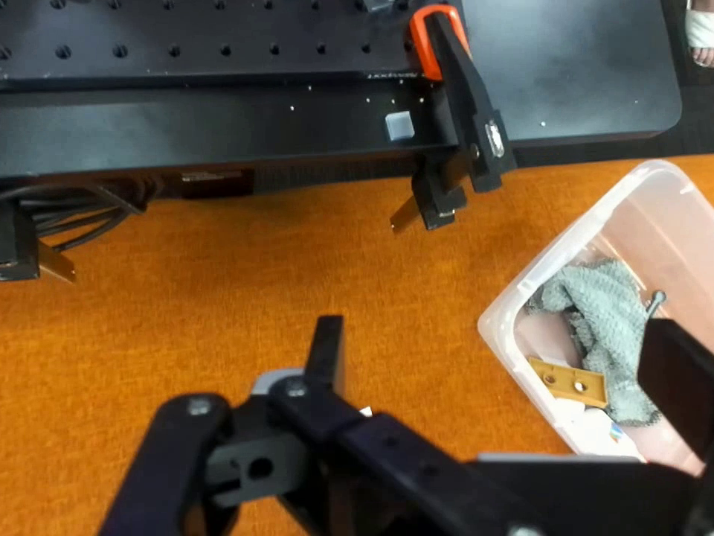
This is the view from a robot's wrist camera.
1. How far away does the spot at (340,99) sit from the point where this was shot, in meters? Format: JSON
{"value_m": 0.296}
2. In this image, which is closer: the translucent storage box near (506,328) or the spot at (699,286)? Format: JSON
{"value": "translucent storage box near (506,328)"}
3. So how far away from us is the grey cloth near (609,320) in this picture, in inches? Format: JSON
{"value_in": 22.2}
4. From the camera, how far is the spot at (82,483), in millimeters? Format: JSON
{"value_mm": 531}
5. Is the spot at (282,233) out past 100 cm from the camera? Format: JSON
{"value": false}
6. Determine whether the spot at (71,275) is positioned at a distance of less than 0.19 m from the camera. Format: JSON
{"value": false}
